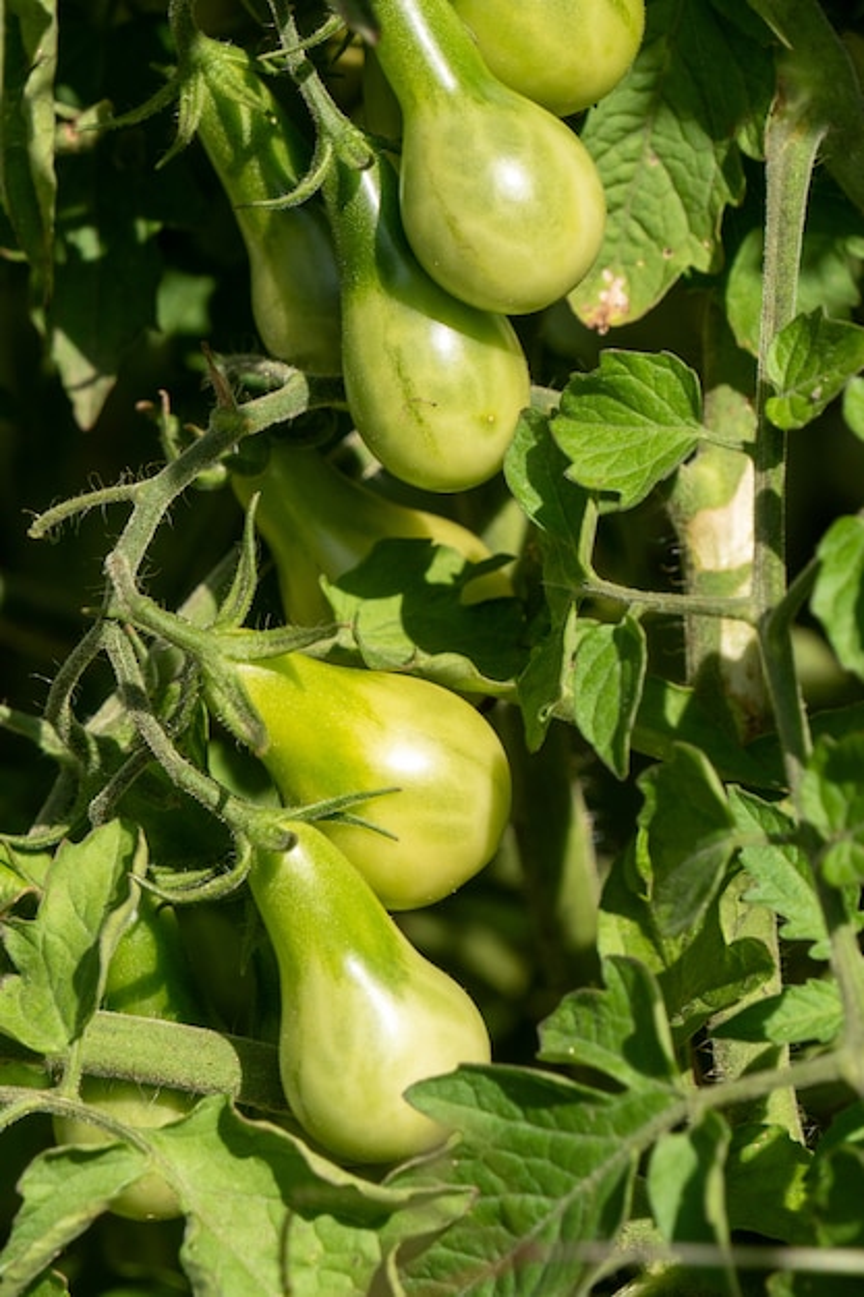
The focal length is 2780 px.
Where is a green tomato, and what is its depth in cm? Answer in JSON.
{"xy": [253, 181], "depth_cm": 39.0}
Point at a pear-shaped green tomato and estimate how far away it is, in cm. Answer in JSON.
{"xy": [357, 1007], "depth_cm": 35.7}
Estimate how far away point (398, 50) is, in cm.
37.0
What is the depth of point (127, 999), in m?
0.38
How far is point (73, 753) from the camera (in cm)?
39.3
